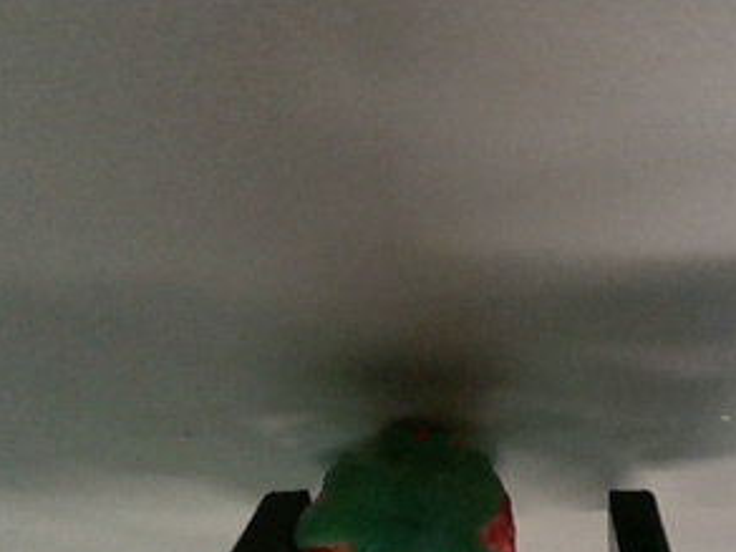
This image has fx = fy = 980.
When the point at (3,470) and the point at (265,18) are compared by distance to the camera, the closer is the point at (265,18).
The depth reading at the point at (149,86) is 111 millimeters.
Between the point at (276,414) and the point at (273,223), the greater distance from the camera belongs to the point at (276,414).
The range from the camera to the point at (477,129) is 109 millimeters.
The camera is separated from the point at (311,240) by 128 millimeters.
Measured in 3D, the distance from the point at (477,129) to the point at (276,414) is 70 millimeters.
